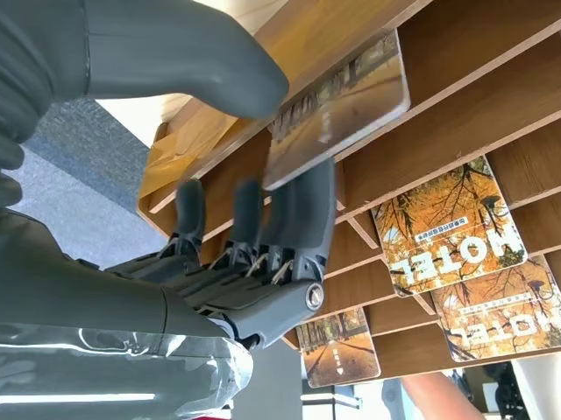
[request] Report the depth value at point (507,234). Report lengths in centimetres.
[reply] Around 15.2 centimeters.
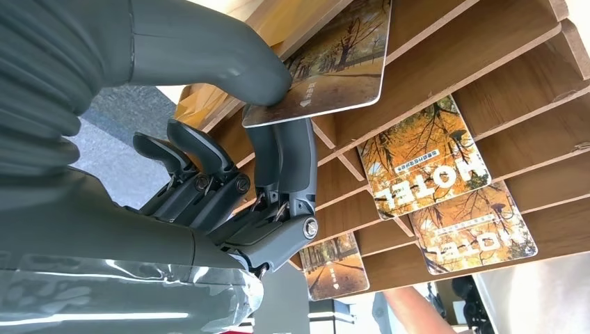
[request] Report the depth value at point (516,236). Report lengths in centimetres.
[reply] Around 17.4 centimeters.
